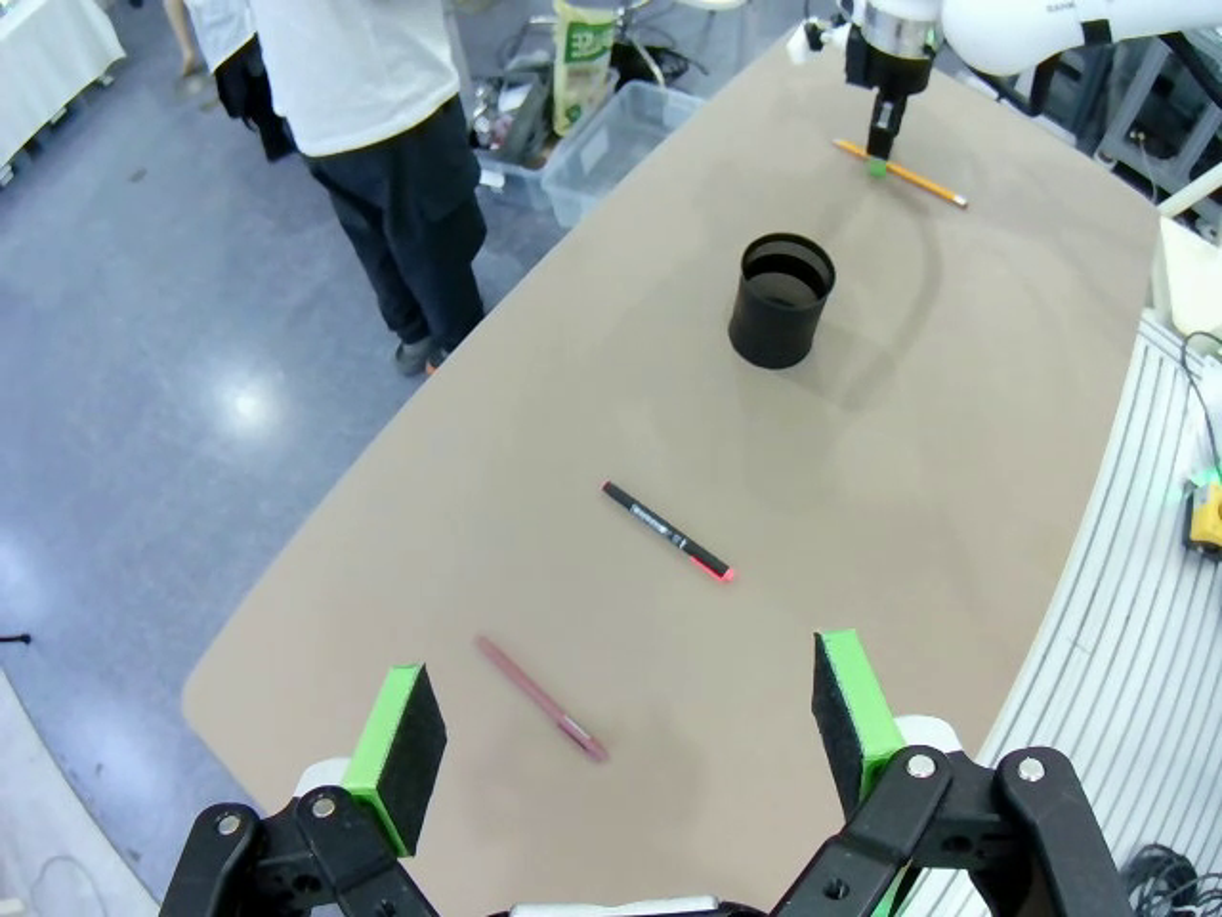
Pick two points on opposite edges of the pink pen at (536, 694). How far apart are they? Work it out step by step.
Physical span ≈ 14.3 cm
Edges: (476, 638), (604, 759)
Span in the image = √((604 - 476)² + (759 - 638)²) = 176 px
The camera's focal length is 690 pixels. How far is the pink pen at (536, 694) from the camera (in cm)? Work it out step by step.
Distance = focal length × physical span / span in the image = 690 × 14.3 / 176 = 56.1 cm
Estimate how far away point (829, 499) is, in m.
0.587
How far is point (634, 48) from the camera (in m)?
1.996
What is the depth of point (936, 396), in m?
0.620
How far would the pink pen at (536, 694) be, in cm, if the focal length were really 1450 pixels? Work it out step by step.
Distance = focal length × physical span / span in the image = 1450 × 14.3 / 176 = 117.8 cm
